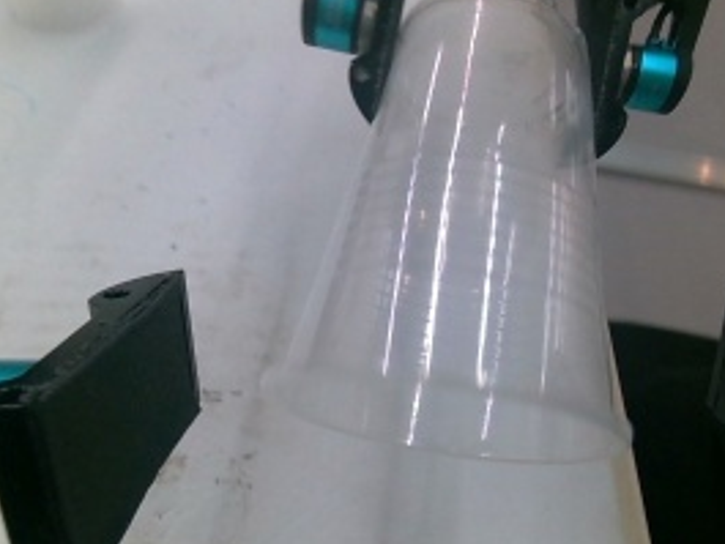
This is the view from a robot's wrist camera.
**Is the surface at <45, 340> or is the surface at <135, 452> the farther one from the camera?**
surface at <45, 340>

**Please tell me the depth of the surface at <239, 148> as seen from the camera. Report lengths in centimeters. Just the number.**
33.8

**farther from camera: the surface at <258, 408> or the surface at <102, 148>?**
surface at <102, 148>

**I need to know: is the surface at <23, 239> nearer the camera than the surface at <378, 31> is? Write 1 for yes and 0 for no.**
0

**The surface at <45, 340> to the surface at <102, 148>, how far? Report lengths in centimeters. Just the number.**
12.2

**Between the surface at <258, 408> and the surface at <378, 31>, how far is it? Report lengths in centimeters. Just the number.**
15.8

**Measure the surface at <23, 239> to the surface at <135, 452>, straight line. Report lengths in centimeters. Just the number.**
24.8

